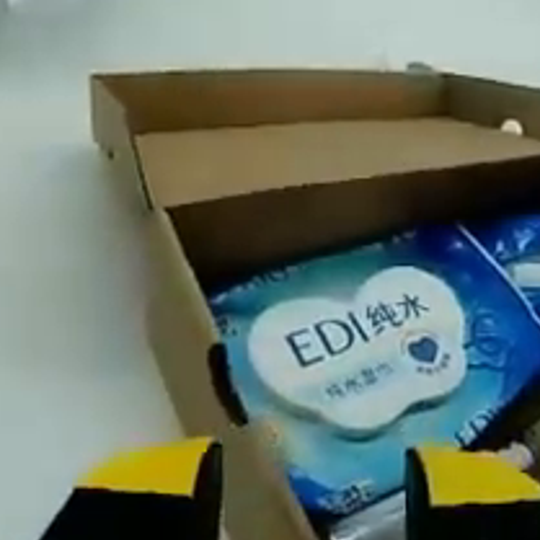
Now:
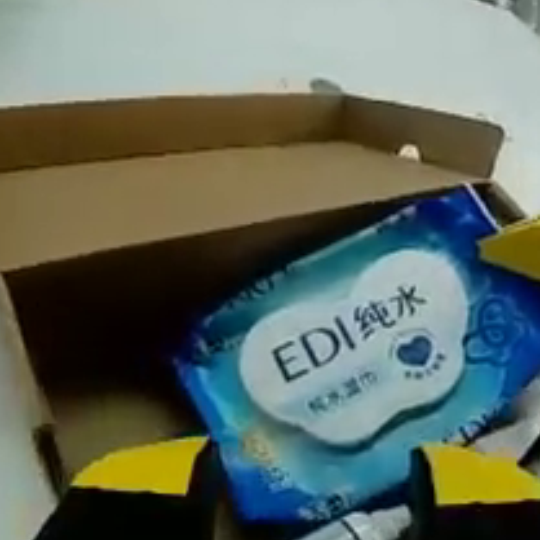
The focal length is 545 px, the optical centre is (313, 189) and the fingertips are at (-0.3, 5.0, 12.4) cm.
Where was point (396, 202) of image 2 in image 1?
[508, 165]
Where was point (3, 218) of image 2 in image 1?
[163, 162]
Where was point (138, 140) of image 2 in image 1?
[268, 108]
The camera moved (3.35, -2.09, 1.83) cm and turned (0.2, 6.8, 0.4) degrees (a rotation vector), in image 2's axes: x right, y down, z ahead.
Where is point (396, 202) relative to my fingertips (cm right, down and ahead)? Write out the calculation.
Same point in image 1: (508, 165)
Lens distortion: too large to triangulate
Depth by eye ≈ 28.7 cm
Right of the camera = (x - centre x) * depth / focal length = (396 - 313) * 28.7 / 545 = 4.4 cm
Down from the camera = (y - centre y) * depth / focal length = (202 - 189) * 28.7 / 545 = 0.7 cm
Offset = (right, down, depth) - fingertips = (4.4, 0.7, 28.7) - (-0.3, 5.0, 12.4) = (4.7, -4.3, 16.3) cm
Between the fingers? no
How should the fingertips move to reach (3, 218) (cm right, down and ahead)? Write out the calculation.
Same point in image 1: (163, 162)
Lens distortion: too large to triangulate
Depth by eye ≈ 21.7 cm
Right of the camera ≈ -14.0 cm
Down from the camera ≈ 1.3 cm
Offset = (right, down, depth) - fingertips = (-14.0, 1.3, 21.7) - (-0.3, 5.0, 12.4) = (-13.7, -3.7, 9.3) cm
Between the fingers? no
